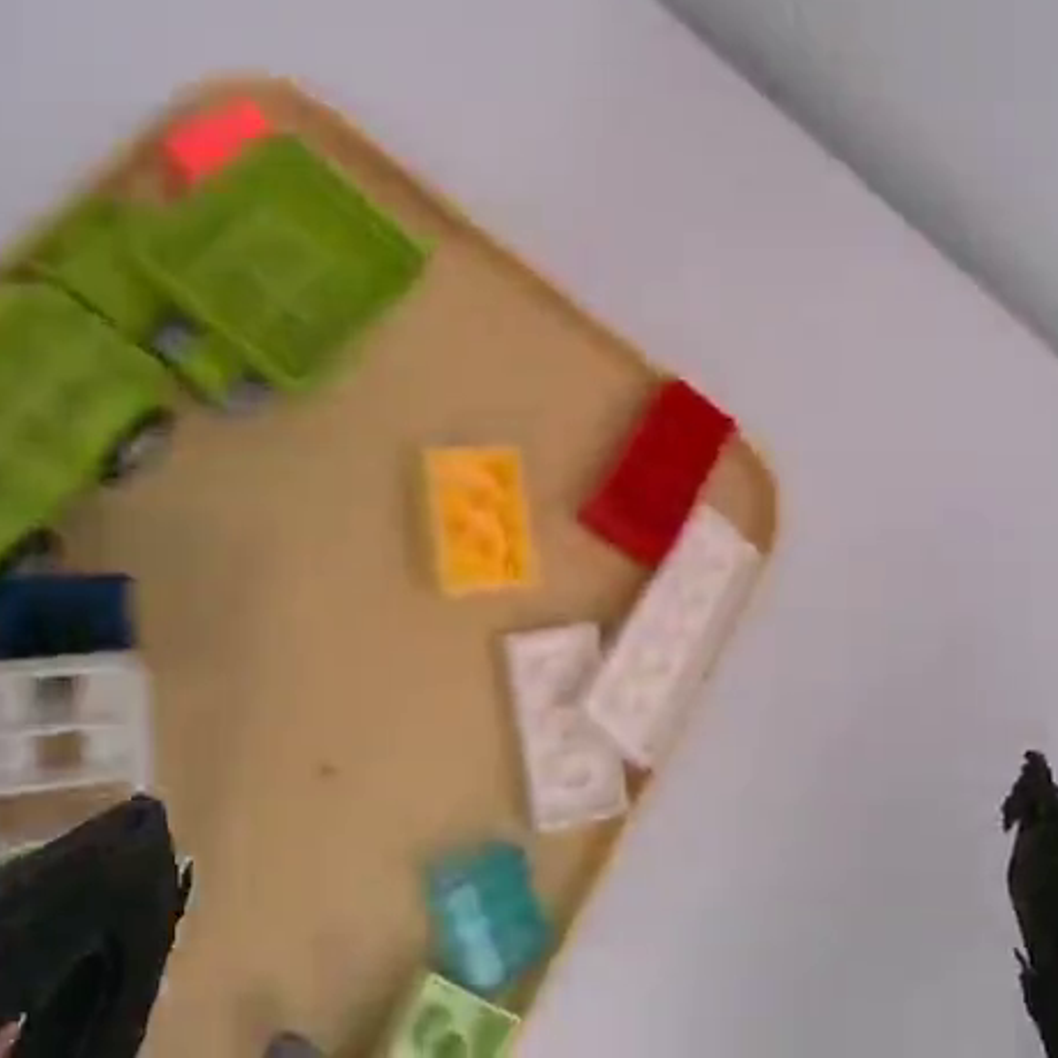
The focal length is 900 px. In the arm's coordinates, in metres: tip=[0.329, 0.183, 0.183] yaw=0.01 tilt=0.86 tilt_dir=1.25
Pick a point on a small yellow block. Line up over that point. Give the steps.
Small yellow block: at (477, 500)
Spot straight below the gripper: (361, 835)
Offset right in the image ~ 0.027 m
Offset up in the image ~ 0.108 m
Image right, in the arm's axes = (cos(yaw), sin(yaw)) = (cos(0.01), sin(0.01)) = (1.000, 0.010)
Image up, in the arm's axes = (-sin(yaw), cos(yaw)) = (-0.010, 1.000)
Move = offset right * image right + offset up * image up = 0.027 * (1.000, 0.010) + 0.108 * (-0.010, 1.000) = (0.026, 0.108) m
New position = tip + move = (0.329, 0.183) + (0.026, 0.108) = (0.355, 0.291) m
Length of the move = sqrt(0.026**2 + 0.108**2) = 0.111 m
Lined up already (within 0.02 m)? 0.111 >= 0.02, so no
